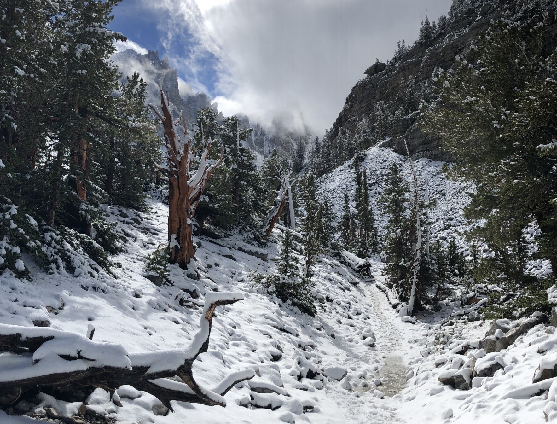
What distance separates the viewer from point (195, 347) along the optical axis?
536 centimetres

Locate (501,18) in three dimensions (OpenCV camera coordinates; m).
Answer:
(8.08, -7.00, 11.99)

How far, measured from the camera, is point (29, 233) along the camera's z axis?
9.05 meters

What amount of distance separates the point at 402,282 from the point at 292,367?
16.0m

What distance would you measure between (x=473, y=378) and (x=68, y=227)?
45.1 ft

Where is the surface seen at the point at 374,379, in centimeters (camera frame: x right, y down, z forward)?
(282, 487, 1004)

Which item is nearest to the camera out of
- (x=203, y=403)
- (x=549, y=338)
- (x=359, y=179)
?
(x=203, y=403)

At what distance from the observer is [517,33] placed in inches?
435

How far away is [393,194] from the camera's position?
92.2 feet

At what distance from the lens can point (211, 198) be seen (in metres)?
24.2

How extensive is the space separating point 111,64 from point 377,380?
56.5 ft

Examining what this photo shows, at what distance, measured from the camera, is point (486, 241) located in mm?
11369

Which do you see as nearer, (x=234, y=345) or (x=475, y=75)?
(x=234, y=345)

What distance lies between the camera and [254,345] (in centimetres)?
1006

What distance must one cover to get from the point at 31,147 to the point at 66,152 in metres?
0.94

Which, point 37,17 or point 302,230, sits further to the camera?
point 302,230

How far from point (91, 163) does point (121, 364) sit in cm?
1532

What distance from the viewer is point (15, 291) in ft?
25.2

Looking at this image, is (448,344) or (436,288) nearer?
(448,344)

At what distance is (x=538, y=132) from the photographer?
31.8 feet

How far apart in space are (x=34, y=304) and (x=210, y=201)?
17252 mm

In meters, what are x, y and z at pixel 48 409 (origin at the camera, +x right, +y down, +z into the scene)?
(-2.76, 2.37, 4.39)

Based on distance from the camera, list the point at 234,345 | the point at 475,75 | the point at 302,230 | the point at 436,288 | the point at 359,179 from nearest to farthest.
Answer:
the point at 234,345, the point at 475,75, the point at 436,288, the point at 302,230, the point at 359,179
